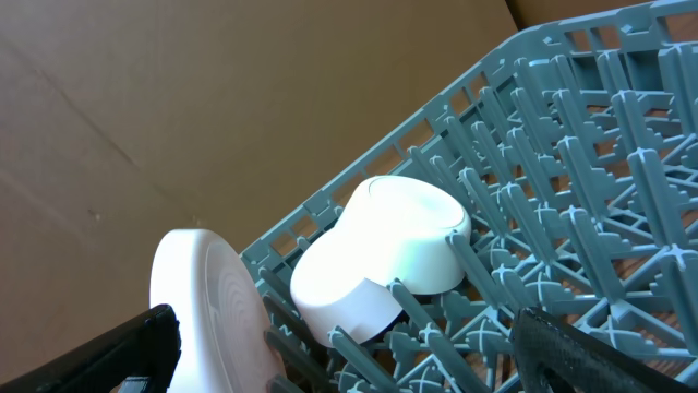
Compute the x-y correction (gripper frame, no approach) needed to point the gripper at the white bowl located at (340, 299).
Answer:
Left 0.2 inches and down 4.5 inches
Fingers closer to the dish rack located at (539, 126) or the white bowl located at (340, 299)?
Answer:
The white bowl
